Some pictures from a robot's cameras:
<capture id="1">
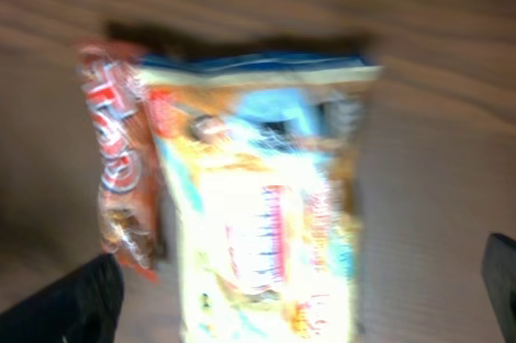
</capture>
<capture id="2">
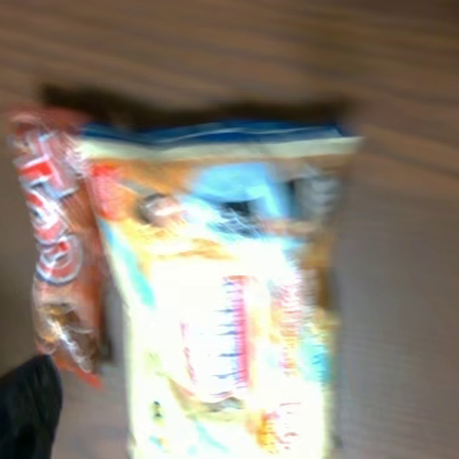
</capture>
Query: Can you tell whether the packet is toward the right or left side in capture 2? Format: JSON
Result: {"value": "left"}
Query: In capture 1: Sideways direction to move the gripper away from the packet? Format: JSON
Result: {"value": "right"}
